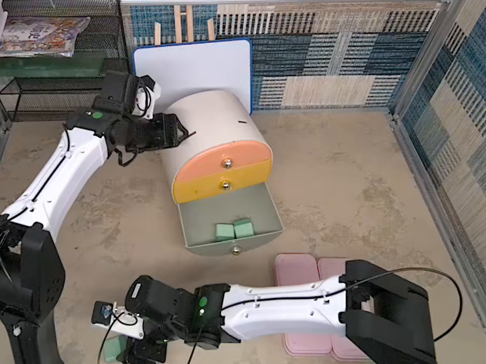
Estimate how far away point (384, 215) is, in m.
1.013
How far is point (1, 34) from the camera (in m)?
0.861
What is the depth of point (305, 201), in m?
1.036
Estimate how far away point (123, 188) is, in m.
1.071
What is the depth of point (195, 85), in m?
1.098
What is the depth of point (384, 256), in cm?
94.5
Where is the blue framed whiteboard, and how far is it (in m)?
(225, 66), 1.069 m
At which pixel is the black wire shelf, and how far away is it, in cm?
(57, 57), 83.1 cm
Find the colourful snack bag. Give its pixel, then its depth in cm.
(46, 36), 85.3 cm
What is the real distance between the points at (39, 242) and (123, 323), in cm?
26.0
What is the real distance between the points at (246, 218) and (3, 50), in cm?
63.4
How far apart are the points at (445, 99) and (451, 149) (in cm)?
12.7
